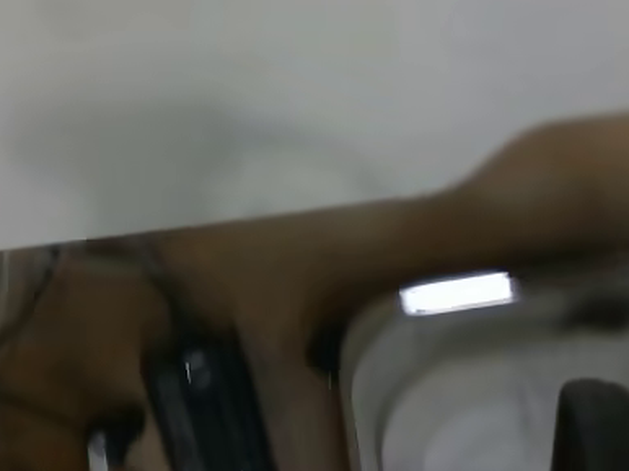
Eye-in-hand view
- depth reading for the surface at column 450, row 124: 44.7 cm
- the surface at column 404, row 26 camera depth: 44.0 cm
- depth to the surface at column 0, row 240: 44.0 cm
